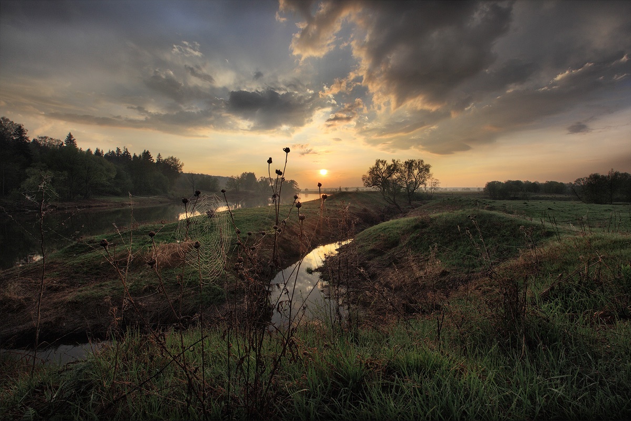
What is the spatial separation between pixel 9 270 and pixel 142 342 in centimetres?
1801

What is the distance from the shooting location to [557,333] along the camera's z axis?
3308mm

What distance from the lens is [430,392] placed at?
221 cm

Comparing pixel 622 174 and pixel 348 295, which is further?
pixel 622 174

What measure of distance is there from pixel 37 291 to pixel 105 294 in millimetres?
4462

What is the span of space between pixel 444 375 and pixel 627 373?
1.89 m

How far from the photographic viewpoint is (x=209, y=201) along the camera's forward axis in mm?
6741

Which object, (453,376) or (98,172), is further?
(98,172)

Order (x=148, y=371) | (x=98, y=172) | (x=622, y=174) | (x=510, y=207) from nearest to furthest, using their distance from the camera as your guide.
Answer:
1. (x=148, y=371)
2. (x=510, y=207)
3. (x=622, y=174)
4. (x=98, y=172)

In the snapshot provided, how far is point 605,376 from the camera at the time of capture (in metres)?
2.53

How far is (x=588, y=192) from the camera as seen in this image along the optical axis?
40405 millimetres

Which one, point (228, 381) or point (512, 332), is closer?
point (228, 381)

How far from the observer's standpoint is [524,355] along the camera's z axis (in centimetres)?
302

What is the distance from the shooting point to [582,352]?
2.99 m

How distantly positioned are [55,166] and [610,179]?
102550mm

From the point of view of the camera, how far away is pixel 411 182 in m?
50.9

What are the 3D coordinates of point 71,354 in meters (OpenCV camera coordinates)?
(-7.43, 4.41, 7.23)

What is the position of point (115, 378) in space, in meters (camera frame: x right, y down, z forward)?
(-2.41, 2.03, 2.86)

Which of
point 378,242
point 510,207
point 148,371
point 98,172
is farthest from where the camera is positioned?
point 98,172

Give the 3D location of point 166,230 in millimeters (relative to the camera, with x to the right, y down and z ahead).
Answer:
(-11566, 1566, 18429)

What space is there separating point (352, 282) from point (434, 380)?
1016 centimetres

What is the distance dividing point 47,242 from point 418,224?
29900 mm

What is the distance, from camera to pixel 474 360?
2.87 m
